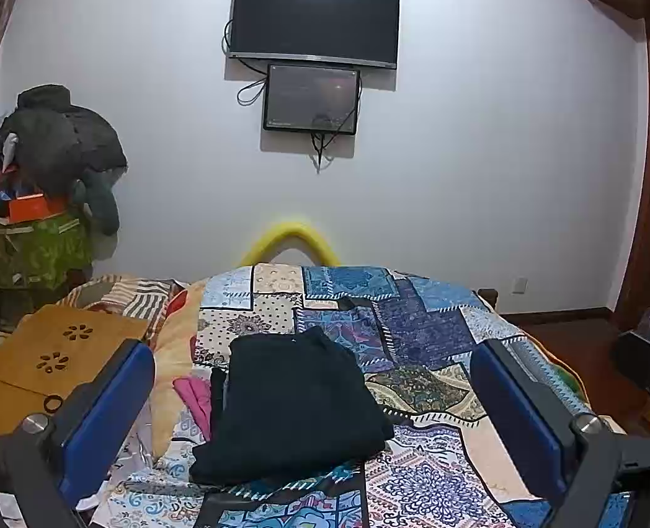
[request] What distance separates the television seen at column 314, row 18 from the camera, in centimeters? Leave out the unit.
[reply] 137.6
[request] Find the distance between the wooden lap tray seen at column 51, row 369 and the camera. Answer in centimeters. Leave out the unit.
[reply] 61.7
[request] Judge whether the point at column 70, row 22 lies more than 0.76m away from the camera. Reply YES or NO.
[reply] YES
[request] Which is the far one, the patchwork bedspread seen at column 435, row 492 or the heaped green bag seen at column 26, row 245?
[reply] heaped green bag
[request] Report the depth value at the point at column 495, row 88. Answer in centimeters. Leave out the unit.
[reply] 158.3
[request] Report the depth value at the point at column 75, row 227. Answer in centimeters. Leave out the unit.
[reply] 144.5
